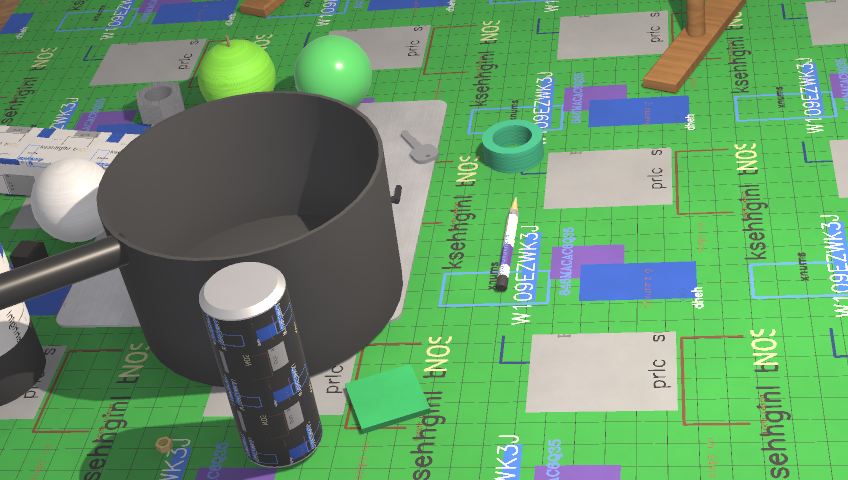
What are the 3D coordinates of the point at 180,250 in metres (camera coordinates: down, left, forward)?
(0.008, 0.187, 1.118)

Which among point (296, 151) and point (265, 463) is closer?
point (265, 463)

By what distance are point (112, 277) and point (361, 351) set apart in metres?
0.227

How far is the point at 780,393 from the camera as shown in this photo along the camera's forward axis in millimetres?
928

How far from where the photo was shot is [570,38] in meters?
1.311

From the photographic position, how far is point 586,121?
3.945ft

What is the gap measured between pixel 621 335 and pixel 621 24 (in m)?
0.421

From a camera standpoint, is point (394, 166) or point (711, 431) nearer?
point (711, 431)

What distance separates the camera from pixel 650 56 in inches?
49.95

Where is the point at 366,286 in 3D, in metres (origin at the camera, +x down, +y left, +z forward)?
(0.032, 0.039, 0.992)

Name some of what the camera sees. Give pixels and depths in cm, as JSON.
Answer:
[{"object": "tile", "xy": [387, 398], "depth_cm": 96.7}, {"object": "pot", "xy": [242, 205], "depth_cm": 113.4}]

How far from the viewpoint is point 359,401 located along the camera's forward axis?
968 mm

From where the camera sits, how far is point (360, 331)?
1.005 meters

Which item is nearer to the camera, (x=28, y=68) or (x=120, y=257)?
(x=120, y=257)

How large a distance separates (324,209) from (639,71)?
1.027 ft

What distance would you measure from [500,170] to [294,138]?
17.2 cm

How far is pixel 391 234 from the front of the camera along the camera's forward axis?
1.019m

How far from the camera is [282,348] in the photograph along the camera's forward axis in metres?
0.880
